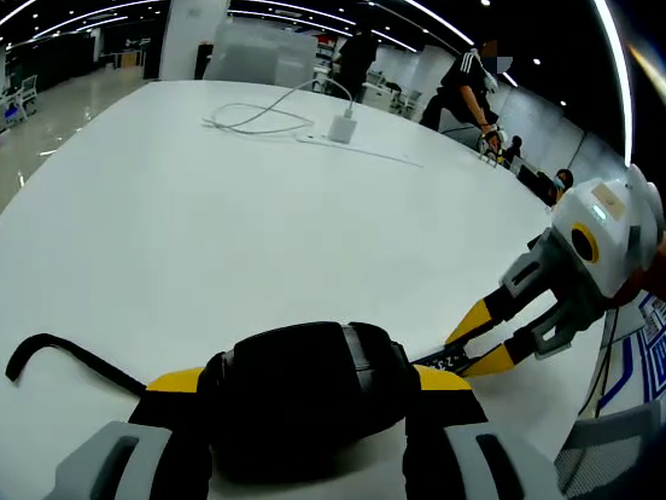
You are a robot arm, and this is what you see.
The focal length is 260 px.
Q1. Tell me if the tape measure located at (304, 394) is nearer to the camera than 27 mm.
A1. No.

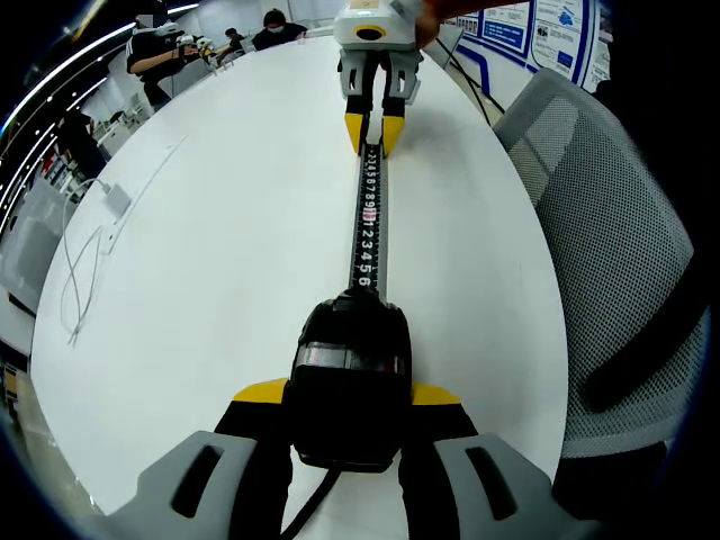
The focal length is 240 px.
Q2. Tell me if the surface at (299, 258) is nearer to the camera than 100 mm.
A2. No.

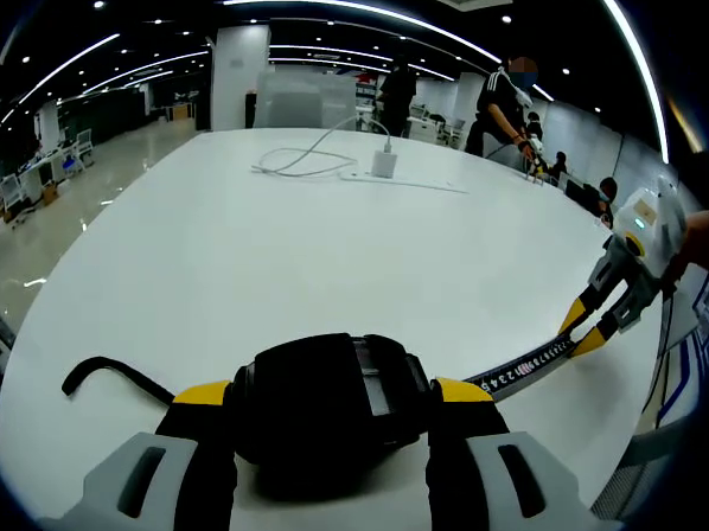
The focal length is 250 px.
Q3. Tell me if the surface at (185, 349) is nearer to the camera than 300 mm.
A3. Yes.

